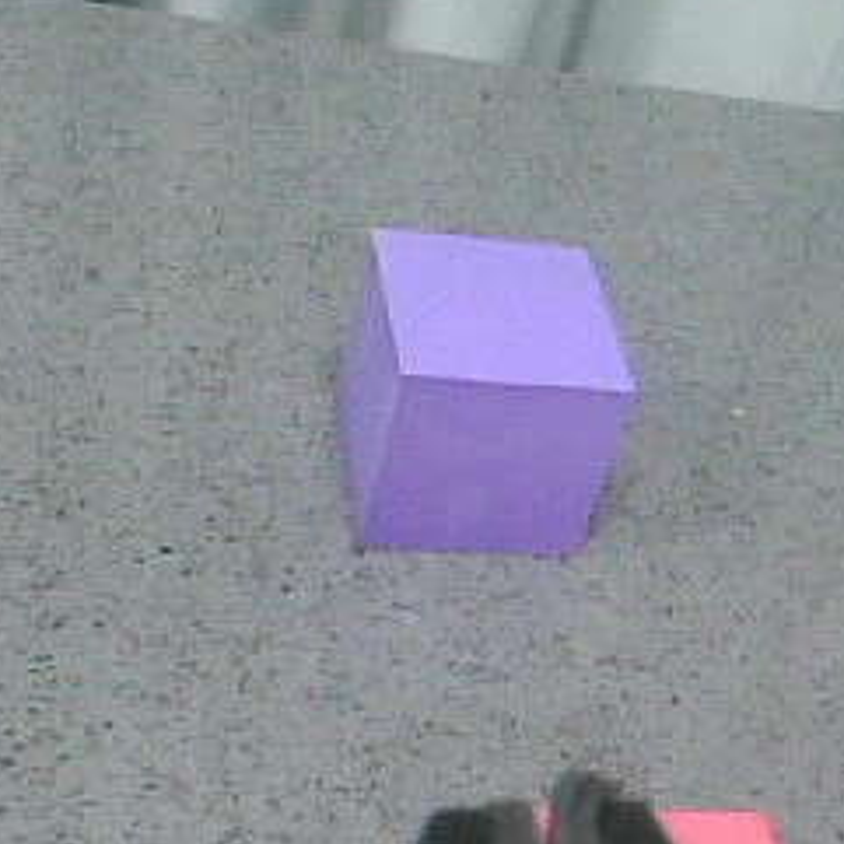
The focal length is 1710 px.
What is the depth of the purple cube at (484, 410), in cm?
45.6
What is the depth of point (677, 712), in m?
0.434
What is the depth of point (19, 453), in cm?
44.4
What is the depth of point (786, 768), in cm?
42.9
